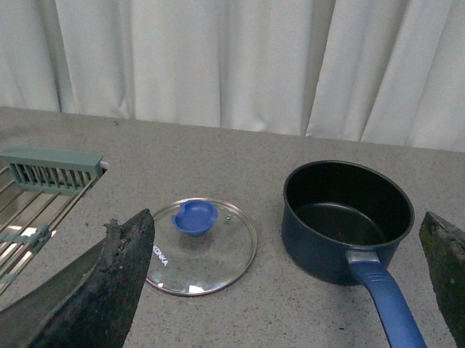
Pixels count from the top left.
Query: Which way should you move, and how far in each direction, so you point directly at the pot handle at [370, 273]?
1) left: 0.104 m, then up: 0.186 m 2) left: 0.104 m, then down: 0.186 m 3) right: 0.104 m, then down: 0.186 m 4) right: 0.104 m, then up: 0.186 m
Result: 3)
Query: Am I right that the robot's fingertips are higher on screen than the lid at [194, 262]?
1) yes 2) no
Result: 1)
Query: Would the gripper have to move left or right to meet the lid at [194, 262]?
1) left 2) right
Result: 1)
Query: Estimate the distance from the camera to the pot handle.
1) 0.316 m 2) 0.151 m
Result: 1)
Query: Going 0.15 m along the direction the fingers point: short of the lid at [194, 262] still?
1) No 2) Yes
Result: 2)
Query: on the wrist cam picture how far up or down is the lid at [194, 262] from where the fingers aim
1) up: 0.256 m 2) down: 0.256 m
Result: 2)
